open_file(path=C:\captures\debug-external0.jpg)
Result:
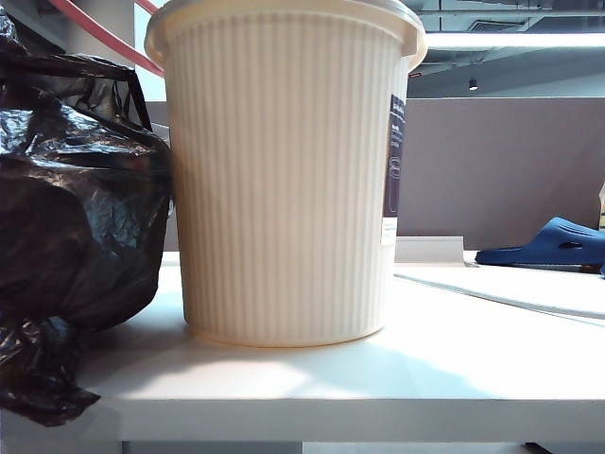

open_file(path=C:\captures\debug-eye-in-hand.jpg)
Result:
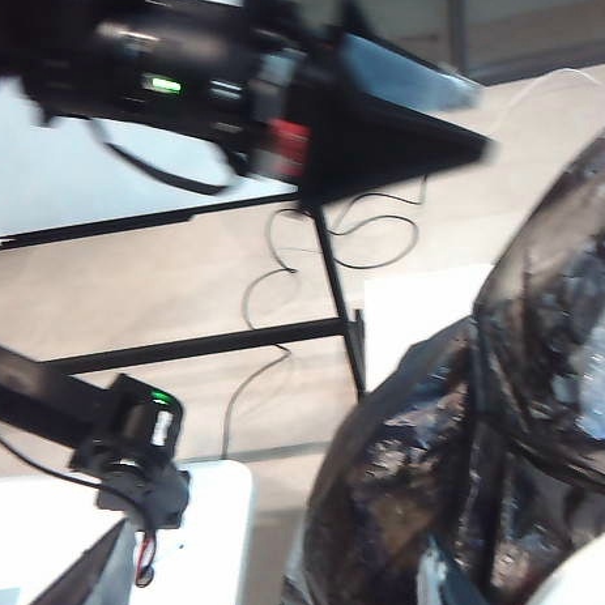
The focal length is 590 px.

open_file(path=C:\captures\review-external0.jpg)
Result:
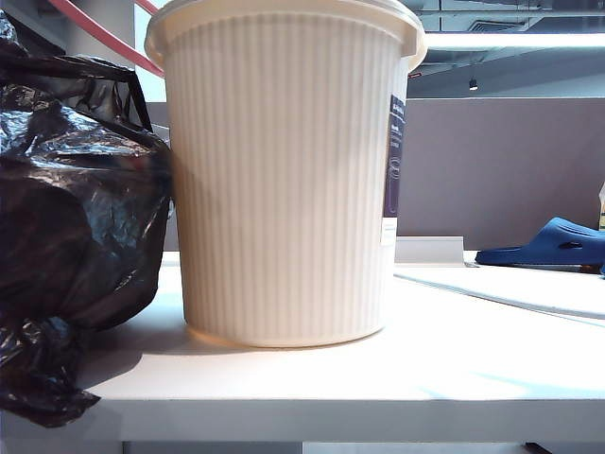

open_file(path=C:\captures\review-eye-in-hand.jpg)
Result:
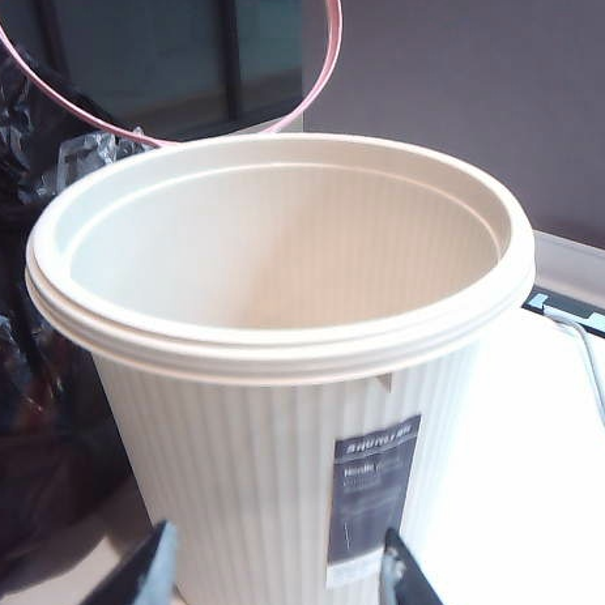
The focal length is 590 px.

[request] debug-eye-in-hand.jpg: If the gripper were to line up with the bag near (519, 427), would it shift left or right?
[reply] right
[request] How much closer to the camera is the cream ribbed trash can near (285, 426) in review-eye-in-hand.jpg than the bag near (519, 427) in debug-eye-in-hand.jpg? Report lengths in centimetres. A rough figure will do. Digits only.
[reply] 6
